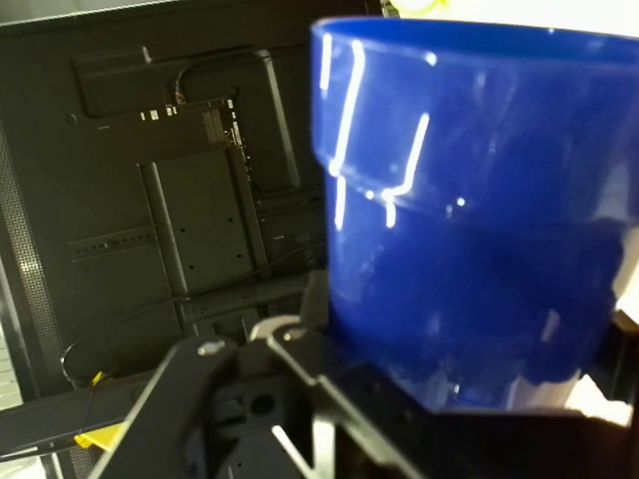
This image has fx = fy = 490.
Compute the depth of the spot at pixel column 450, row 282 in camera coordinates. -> 98 mm
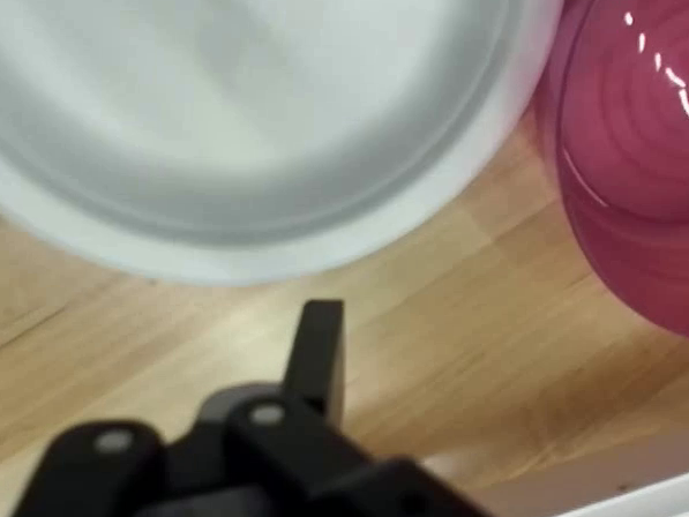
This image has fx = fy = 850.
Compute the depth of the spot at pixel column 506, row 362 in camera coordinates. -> 256 mm
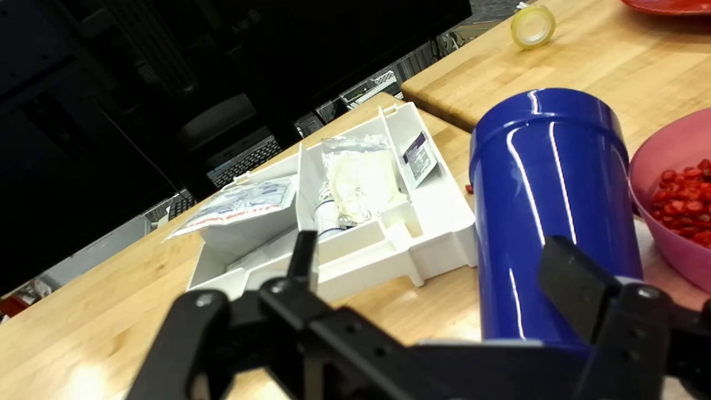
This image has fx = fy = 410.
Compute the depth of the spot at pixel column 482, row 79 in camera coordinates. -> 476 mm
